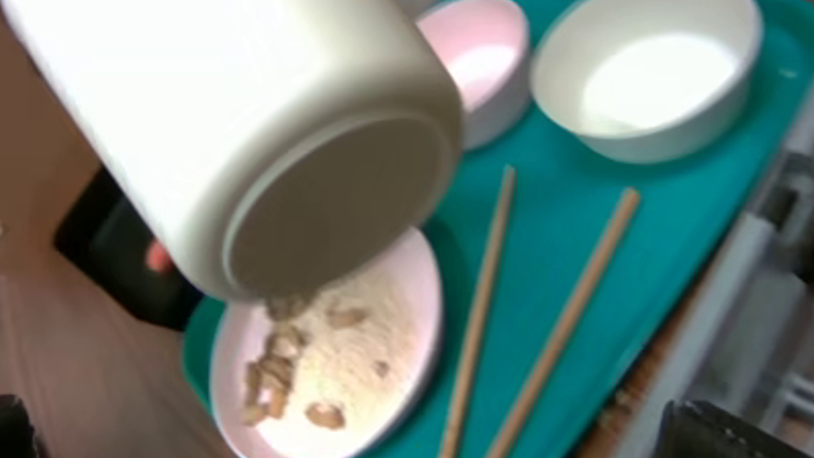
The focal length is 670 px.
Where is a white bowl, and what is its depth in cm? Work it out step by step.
Location: (647, 54)
Endpoints: (548, 33), (747, 88)
Size in pixels = √((747 − 548)² + (88 − 33)²) = 206 px
True size ≈ 12.0 cm
Depth = focal length × true size / size in pixels = 670 × 12.0 / 206 = 39.0 cm
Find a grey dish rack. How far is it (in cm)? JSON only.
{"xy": [806, 268], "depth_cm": 27.1}
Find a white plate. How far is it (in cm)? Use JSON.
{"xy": [315, 448], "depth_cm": 40.2}
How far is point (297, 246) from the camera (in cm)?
11.7
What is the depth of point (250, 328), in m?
0.49
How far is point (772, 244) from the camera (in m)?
0.23
